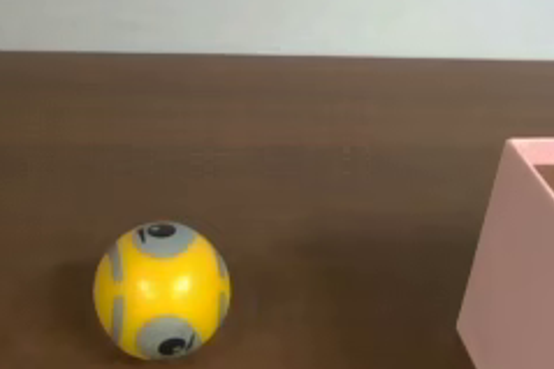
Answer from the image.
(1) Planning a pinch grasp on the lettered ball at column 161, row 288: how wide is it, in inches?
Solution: 2.2 in
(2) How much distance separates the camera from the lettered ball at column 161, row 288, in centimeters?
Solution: 30.5 cm
